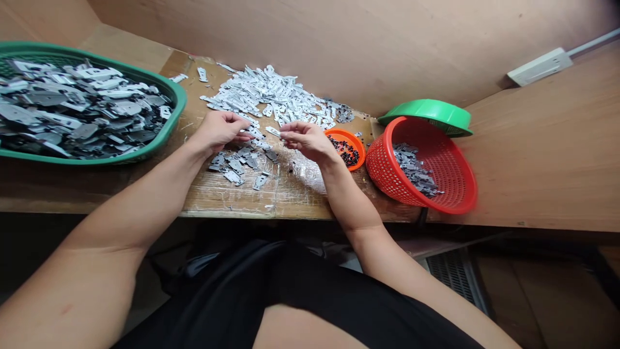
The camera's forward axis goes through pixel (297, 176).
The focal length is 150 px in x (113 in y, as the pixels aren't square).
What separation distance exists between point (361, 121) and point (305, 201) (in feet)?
1.654

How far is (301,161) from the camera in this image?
0.449m

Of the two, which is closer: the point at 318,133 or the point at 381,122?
the point at 318,133

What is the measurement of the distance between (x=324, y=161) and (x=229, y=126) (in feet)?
0.698

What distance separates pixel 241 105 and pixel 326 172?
0.344 metres

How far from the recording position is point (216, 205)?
1.112 feet

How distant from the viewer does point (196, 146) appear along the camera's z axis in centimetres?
27.0

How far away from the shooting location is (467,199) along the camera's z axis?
49.7 centimetres

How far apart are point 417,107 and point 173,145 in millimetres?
700

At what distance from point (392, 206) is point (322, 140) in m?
0.415

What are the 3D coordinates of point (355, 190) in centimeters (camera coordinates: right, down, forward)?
(13.2, 4.2, 35.5)

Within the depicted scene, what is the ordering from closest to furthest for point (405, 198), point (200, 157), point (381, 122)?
point (200, 157) → point (405, 198) → point (381, 122)

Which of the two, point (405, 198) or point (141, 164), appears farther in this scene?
point (405, 198)

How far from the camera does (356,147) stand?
1.767ft

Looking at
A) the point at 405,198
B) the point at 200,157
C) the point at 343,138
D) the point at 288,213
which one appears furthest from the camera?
the point at 343,138

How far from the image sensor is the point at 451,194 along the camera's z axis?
0.548m

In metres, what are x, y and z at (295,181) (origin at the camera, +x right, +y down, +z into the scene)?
(-0.006, 0.018, 0.422)

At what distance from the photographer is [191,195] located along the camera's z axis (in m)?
0.329

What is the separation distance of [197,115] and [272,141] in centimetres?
19.9

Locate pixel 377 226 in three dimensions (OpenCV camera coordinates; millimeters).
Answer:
(181, 149, 350)

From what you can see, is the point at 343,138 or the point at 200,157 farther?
the point at 343,138

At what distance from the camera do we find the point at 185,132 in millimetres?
361

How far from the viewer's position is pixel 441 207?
16.54 inches
